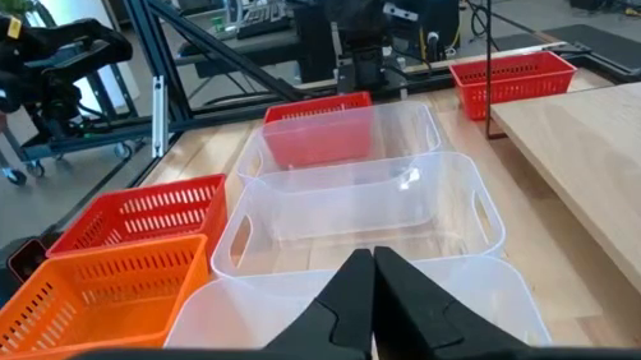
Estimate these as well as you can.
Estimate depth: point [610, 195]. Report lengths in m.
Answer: Depth: 0.314 metres.
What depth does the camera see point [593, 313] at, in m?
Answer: Around 0.277 metres.
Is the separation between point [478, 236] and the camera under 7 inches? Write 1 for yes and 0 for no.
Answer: 0
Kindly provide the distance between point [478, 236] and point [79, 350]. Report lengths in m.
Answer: That's roughly 0.325 metres.
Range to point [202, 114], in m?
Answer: Looks like 0.828 metres.
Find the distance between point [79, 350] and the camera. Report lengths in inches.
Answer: About 10.9 inches.
